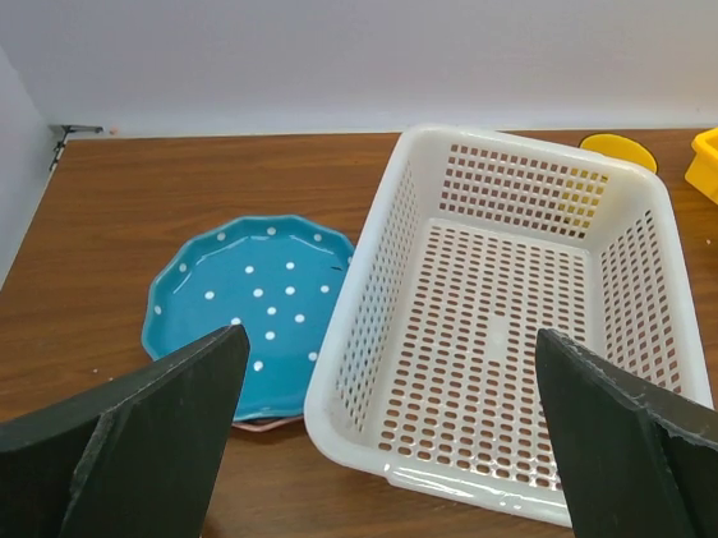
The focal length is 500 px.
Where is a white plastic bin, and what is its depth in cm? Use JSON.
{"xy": [501, 237], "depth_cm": 55.1}
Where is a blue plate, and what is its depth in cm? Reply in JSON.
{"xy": [262, 274], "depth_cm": 45.4}
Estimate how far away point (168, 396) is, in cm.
10.1
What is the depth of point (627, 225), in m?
0.497
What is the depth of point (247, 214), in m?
0.544
